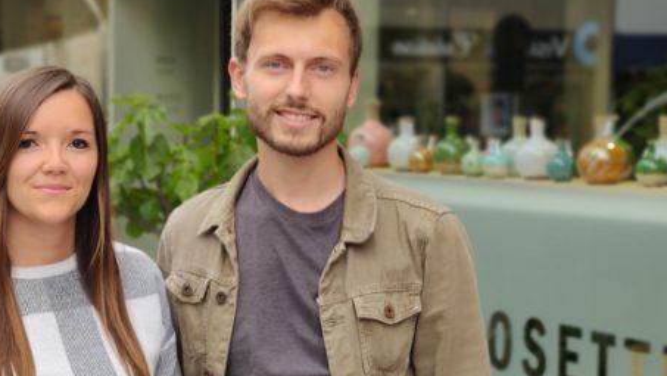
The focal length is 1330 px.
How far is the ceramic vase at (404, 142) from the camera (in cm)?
602.7
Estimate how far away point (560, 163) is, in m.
4.96
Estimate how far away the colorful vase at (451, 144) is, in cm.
575.4
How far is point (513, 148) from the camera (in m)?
5.31
